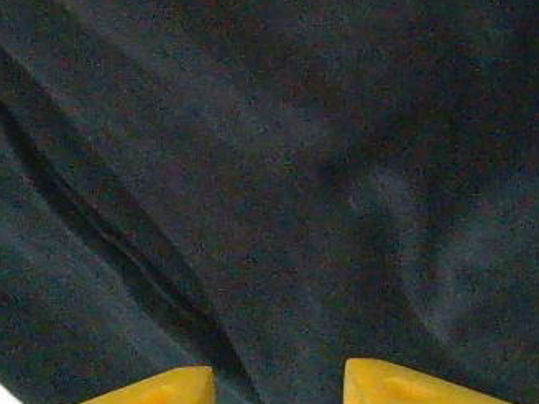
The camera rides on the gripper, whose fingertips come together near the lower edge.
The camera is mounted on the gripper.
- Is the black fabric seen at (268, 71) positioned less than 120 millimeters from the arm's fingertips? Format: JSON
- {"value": true}
